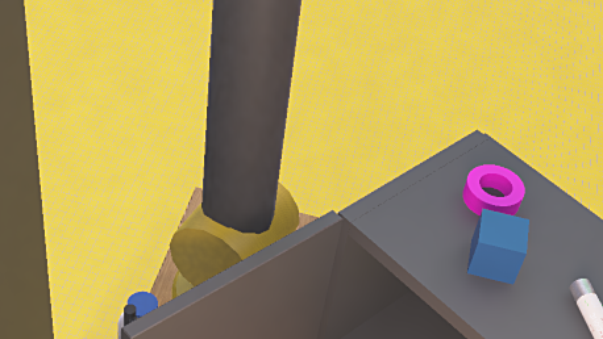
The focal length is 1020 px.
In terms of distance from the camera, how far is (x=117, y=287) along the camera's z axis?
1882 millimetres

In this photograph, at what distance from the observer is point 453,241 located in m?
0.930

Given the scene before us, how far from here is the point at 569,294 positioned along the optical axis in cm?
90.0

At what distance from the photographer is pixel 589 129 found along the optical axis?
7.805 feet

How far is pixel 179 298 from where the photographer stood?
0.845 metres

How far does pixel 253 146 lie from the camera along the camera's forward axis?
0.903 meters

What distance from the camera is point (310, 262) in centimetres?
94.3

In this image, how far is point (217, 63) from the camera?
2.813 feet

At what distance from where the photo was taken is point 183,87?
2.313m
